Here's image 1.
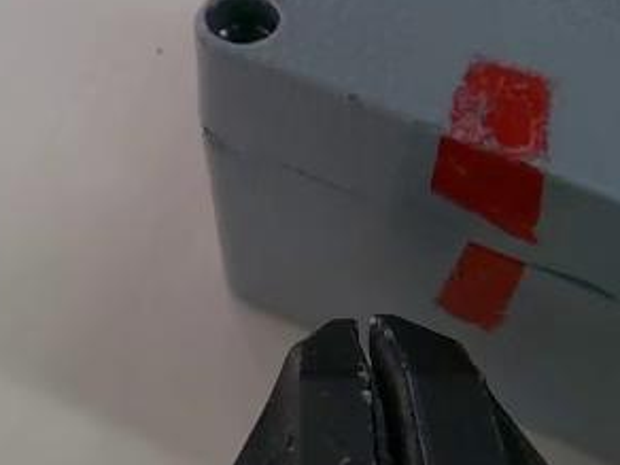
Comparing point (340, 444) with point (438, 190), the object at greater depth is point (438, 190).
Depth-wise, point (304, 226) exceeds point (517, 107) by 24mm.
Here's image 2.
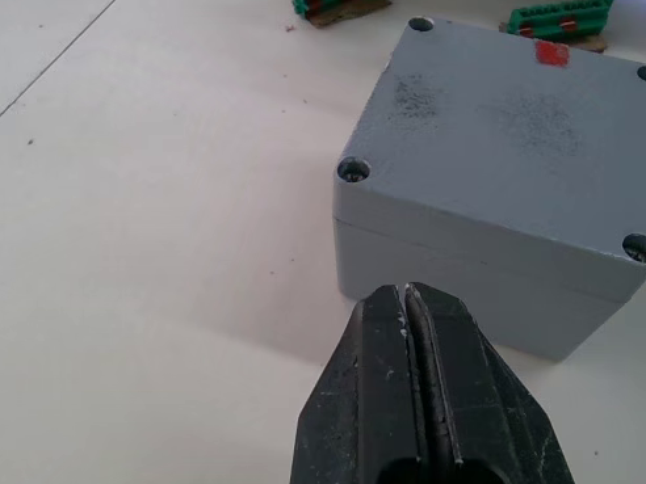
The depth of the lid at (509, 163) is 114mm.
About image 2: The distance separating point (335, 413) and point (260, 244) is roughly 102mm.
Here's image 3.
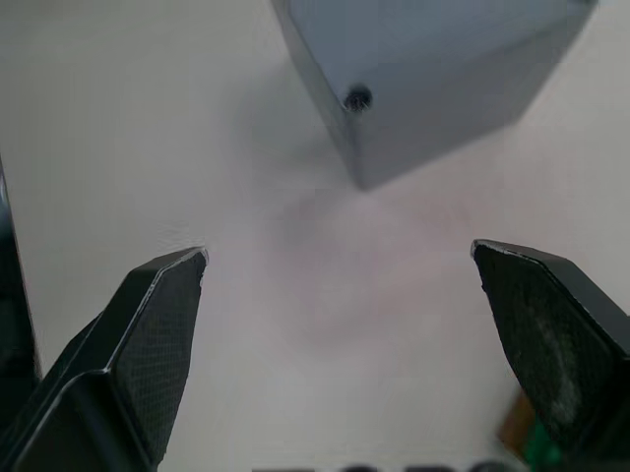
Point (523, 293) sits 78mm from the camera.
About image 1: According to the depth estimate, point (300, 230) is 110mm from the camera.
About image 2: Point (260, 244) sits 161mm from the camera.
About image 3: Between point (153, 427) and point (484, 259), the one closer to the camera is point (153, 427).
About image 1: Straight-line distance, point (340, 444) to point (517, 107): 39mm.
